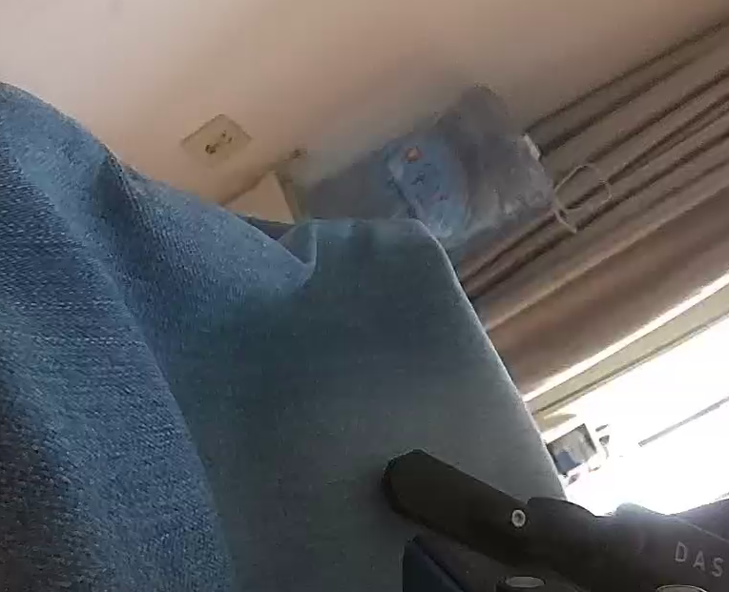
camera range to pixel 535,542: 6.6 inches
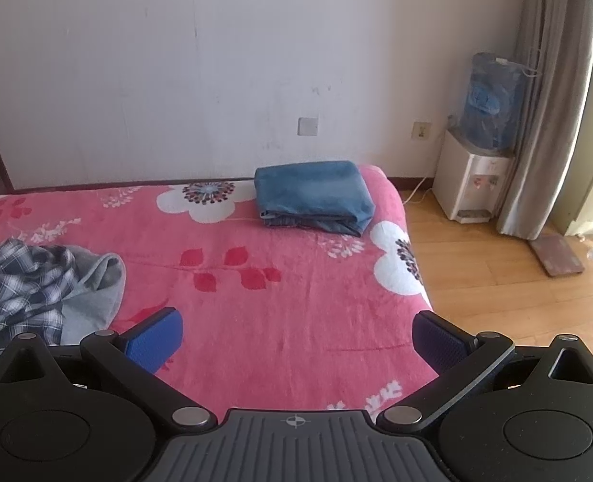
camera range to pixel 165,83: 52.2 inches
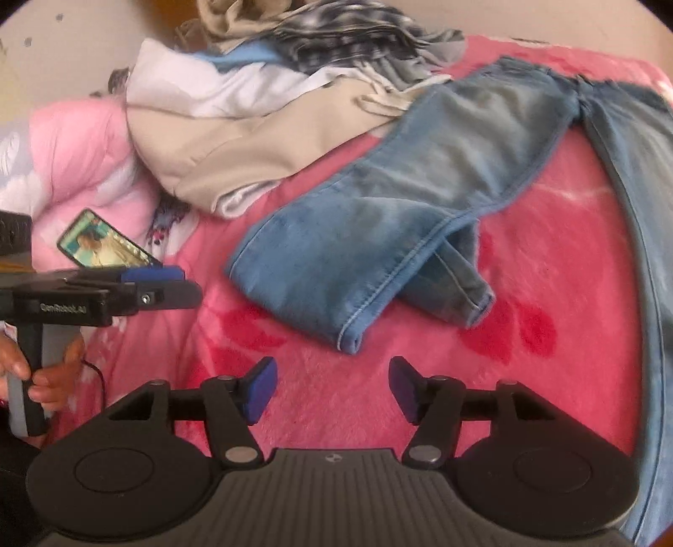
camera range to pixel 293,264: 10.0 inches
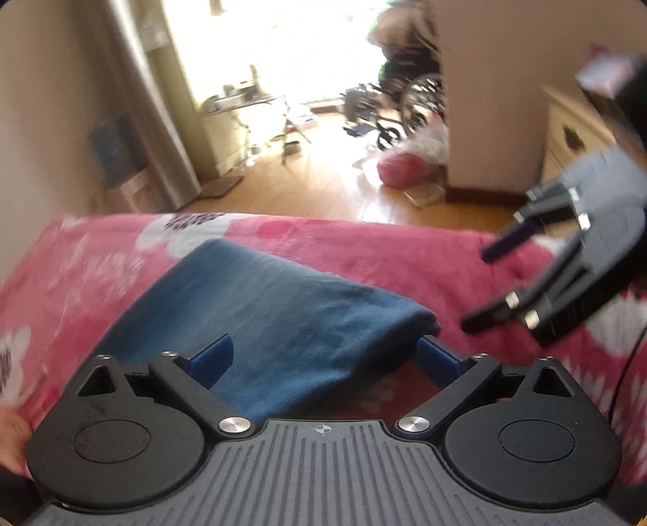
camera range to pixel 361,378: 6.9 inches
